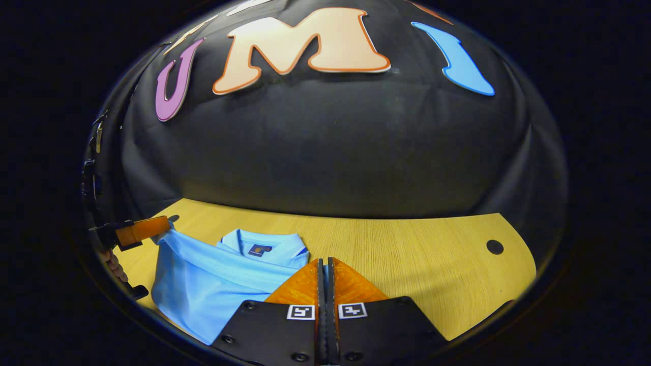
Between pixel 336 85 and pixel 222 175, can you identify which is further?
pixel 222 175

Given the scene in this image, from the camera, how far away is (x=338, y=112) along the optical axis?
0.255m

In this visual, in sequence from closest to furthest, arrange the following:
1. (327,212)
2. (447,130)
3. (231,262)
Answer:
(231,262) → (447,130) → (327,212)

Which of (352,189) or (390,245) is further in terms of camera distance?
(352,189)

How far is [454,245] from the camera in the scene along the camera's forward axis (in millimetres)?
228

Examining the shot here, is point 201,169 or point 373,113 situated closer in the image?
point 373,113

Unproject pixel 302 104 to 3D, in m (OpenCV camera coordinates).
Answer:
(-0.043, -0.169, 0.254)

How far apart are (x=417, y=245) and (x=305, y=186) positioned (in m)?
0.264

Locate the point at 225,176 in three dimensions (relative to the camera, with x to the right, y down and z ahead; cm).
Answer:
(-25.1, -3.1, 34.9)

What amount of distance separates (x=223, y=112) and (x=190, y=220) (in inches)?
14.12

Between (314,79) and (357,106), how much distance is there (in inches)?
3.89

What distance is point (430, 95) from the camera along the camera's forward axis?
208 millimetres

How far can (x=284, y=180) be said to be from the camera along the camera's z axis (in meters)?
0.336

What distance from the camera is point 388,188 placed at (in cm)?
31.1

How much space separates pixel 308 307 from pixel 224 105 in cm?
39.8

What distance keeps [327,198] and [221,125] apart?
304mm

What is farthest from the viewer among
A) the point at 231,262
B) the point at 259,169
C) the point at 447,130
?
the point at 259,169

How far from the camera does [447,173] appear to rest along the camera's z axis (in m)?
0.271

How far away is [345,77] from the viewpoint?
22.2 cm

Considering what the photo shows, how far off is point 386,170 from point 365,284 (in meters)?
0.248

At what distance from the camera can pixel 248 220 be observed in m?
0.371

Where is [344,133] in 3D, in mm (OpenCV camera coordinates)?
(32, -108, 272)

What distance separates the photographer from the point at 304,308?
2.40 inches
